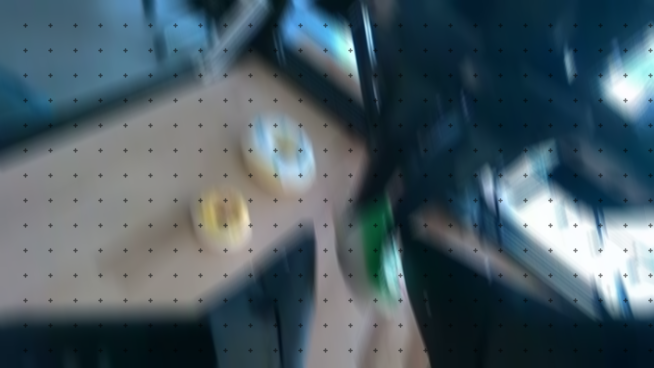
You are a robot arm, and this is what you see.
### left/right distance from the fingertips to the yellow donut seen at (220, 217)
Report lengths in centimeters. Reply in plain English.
It's 10.8 centimetres to the left.

